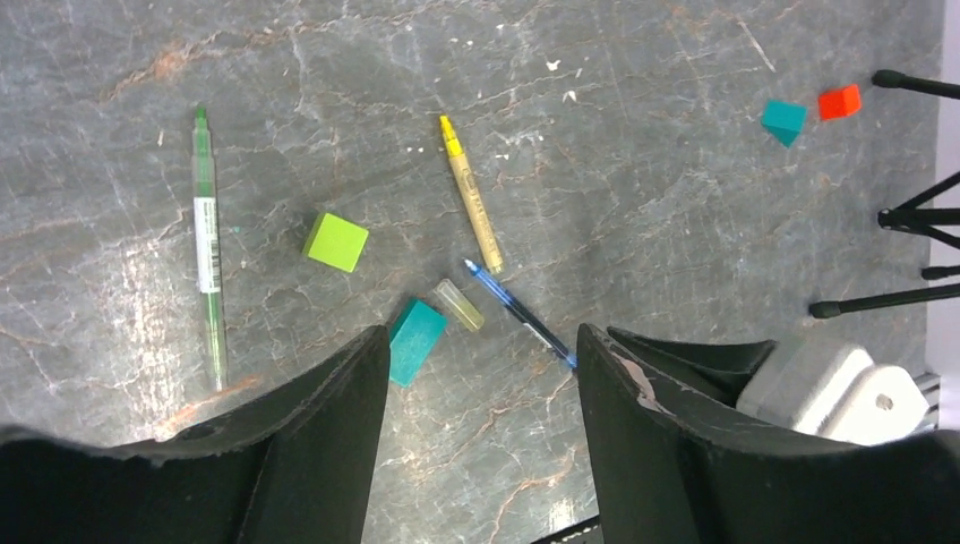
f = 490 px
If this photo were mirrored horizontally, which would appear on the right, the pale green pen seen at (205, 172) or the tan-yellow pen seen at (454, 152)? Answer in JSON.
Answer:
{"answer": "the pale green pen"}
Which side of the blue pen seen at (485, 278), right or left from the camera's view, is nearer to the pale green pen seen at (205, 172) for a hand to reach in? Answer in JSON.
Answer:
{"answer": "left"}
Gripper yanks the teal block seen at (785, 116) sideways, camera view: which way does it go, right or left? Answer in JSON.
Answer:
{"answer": "left"}
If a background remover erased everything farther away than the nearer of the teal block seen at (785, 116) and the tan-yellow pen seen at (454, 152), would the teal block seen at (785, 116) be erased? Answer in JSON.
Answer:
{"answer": "yes"}
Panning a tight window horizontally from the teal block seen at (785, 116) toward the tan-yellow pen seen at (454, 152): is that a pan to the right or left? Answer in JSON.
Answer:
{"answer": "left"}
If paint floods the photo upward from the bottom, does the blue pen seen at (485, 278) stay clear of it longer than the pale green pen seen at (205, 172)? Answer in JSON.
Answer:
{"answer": "no"}
